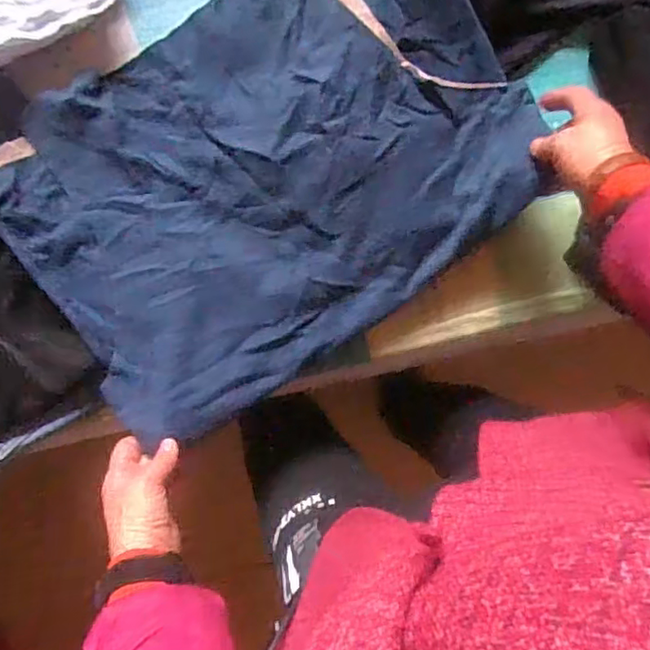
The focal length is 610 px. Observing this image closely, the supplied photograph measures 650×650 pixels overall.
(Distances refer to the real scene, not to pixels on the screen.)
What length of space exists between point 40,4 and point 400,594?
1.830 feet

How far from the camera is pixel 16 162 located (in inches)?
21.71

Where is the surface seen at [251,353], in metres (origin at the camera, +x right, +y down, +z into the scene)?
(-0.070, 0.027, 0.597)

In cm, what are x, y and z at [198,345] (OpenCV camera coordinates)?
(-11.9, 1.9, 58.8)

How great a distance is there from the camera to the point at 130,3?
55.9 cm

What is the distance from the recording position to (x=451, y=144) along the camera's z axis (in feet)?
1.895

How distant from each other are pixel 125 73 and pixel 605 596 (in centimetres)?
58.6

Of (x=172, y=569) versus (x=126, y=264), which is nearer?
(x=126, y=264)

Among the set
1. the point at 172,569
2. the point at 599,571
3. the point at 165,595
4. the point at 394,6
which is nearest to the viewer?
the point at 599,571

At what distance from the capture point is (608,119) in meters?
0.482

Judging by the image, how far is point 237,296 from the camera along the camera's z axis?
594 mm

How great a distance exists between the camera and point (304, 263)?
23.49 inches

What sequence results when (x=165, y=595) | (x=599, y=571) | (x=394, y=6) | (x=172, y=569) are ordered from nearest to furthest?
1. (x=599, y=571)
2. (x=165, y=595)
3. (x=394, y=6)
4. (x=172, y=569)

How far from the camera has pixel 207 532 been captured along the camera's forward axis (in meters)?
0.779

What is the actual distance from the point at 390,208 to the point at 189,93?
0.217 meters

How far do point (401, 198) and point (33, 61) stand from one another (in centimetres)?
35.5

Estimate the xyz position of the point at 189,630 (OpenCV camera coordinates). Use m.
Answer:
(-0.092, 0.208, 0.426)

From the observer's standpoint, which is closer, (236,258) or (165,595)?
(165,595)

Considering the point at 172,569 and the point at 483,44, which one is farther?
the point at 172,569

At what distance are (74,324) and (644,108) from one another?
0.591 meters

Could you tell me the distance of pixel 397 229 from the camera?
0.588m

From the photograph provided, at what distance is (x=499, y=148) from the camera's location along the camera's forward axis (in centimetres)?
56.7

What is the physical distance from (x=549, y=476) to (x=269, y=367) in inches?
12.98
